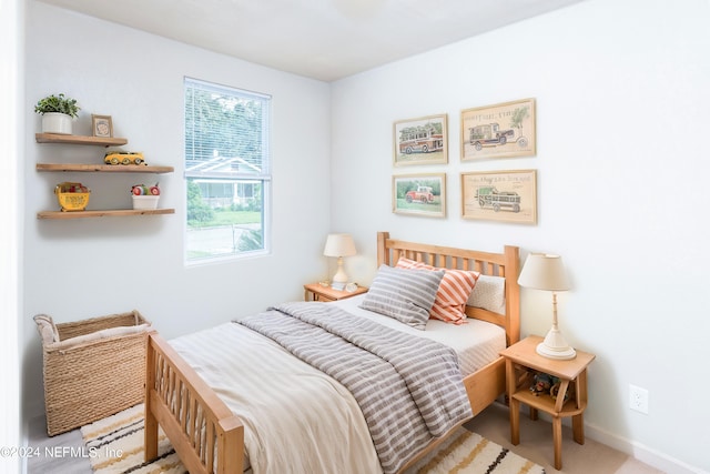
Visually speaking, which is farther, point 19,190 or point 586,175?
point 586,175

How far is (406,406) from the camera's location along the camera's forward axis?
6.20ft

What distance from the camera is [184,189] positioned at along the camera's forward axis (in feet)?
10.3

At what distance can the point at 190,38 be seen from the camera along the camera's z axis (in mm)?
2953

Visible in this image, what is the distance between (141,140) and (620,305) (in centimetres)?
333

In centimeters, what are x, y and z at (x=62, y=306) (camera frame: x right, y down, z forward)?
(-194, 46, 263)

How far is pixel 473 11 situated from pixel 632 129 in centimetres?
118

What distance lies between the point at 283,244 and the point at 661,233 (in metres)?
2.90

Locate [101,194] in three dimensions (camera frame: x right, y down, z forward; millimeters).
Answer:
(-1745, -290, 2729)

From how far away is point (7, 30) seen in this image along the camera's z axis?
83 centimetres

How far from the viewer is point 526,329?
8.86ft

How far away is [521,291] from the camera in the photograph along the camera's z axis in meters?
2.71

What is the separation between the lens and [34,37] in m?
2.45

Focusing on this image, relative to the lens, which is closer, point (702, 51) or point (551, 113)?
point (702, 51)

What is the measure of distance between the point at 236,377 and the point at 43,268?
5.42ft

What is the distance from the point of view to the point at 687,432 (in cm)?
207

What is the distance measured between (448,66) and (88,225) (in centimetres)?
284

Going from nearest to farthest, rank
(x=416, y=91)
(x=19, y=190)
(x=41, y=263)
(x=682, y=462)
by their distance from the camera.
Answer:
(x=19, y=190)
(x=682, y=462)
(x=41, y=263)
(x=416, y=91)

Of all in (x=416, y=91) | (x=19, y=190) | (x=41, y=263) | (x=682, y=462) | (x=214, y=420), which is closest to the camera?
(x=214, y=420)

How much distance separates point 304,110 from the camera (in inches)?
154

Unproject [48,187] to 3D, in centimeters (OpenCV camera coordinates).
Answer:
(-195, -32, 251)

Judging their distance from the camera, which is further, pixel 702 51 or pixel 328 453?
pixel 702 51

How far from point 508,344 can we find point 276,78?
2.99 m
